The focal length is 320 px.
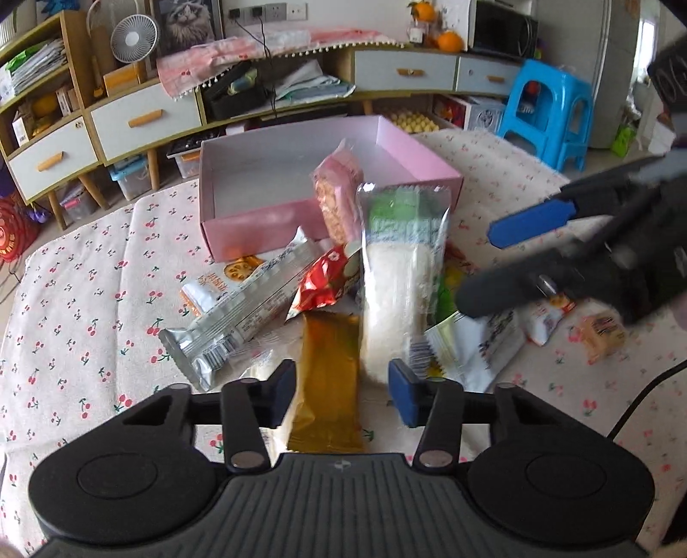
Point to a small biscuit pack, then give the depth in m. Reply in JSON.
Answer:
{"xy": [547, 313], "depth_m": 0.217}

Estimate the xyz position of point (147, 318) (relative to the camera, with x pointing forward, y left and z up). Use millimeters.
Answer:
(228, 159, -22)

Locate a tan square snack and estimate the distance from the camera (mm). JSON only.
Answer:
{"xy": [603, 332], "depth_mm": 189}

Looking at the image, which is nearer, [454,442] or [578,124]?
[454,442]

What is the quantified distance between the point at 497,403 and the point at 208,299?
0.661 feet

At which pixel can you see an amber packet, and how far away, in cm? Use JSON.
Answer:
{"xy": [328, 382], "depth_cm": 17.0}

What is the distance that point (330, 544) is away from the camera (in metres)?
0.038

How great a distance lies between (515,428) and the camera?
6.6cm

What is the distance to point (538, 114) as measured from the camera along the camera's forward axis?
3.935 ft

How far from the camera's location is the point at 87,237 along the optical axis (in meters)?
0.308

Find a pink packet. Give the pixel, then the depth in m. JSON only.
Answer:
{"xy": [336, 193], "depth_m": 0.213}

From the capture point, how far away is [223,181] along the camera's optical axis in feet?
1.157

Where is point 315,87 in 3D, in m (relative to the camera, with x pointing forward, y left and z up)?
(0.929, 0.084, 0.695)

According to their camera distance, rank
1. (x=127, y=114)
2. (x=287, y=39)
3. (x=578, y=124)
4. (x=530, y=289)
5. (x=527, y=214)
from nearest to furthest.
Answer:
(x=530, y=289)
(x=527, y=214)
(x=127, y=114)
(x=287, y=39)
(x=578, y=124)

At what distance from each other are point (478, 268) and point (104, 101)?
109.5 centimetres

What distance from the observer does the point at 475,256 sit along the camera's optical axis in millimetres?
275

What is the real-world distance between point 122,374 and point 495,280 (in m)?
0.246

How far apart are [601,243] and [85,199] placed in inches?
52.64

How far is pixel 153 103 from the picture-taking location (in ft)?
2.431

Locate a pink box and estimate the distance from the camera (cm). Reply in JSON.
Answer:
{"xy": [265, 227], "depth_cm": 25.3}

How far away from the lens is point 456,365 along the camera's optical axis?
0.574 feet

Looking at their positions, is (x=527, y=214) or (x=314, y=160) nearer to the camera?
(x=527, y=214)

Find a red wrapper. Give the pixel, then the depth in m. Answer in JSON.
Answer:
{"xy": [326, 286], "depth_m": 0.183}
